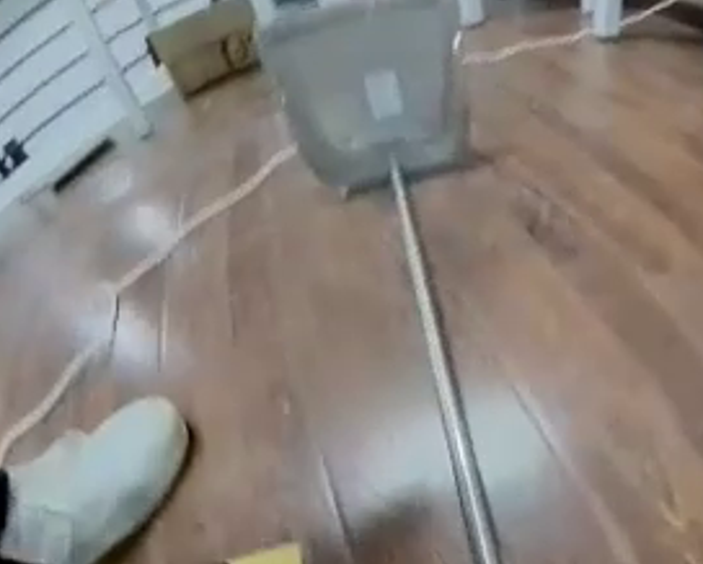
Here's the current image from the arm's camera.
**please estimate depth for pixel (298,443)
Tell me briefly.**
In this image, the depth of pixel (298,443) is roughly 31.8 cm.

